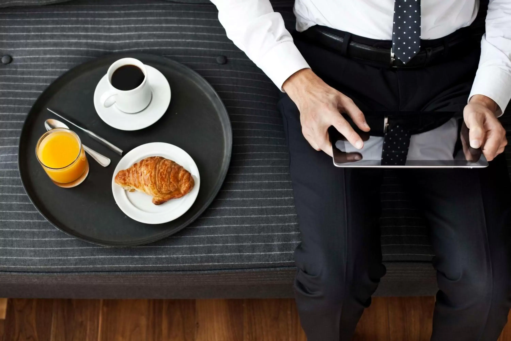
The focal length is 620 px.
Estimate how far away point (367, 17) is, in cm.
108.1
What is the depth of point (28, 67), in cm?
122.5
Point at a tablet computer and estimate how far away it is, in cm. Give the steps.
Position in the image: (420, 146)
Opposite edges: (331, 144), (480, 149)
Span in the image = √((480 - 331)² + (149 - 144)²) = 149 px
Physical span ≈ 23.8 cm
Depth = focal length × physical span / span in the image = 620 × 23.8 / 149 = 99.0 cm
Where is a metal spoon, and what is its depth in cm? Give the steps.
Position in the image: (90, 152)
Opposite edges: (46, 119), (109, 164)
Span in the image = √((109 - 46)² + (164 - 119)²) = 77 px
Physical span ≈ 13.7 cm
Depth = focal length × physical span / span in the image = 620 × 13.7 / 77 = 110.3 cm
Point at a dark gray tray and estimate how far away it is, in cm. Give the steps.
Position in the image: (94, 194)
Opposite edges: (27, 191), (225, 110)
Span in the image = √((225 - 27)² + (191 - 110)²) = 214 px
Physical span ≈ 39.3 cm
Depth = focal length × physical span / span in the image = 620 × 39.3 / 214 = 113.9 cm
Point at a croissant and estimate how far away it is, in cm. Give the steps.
Position in the image: (156, 179)
Opposite edges: (116, 175), (193, 183)
Span in the image = √((193 - 116)² + (183 - 175)²) = 77 px
Physical span ≈ 13.3 cm
Depth = focal length × physical span / span in the image = 620 × 13.3 / 77 = 107.1 cm
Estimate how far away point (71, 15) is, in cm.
127.0
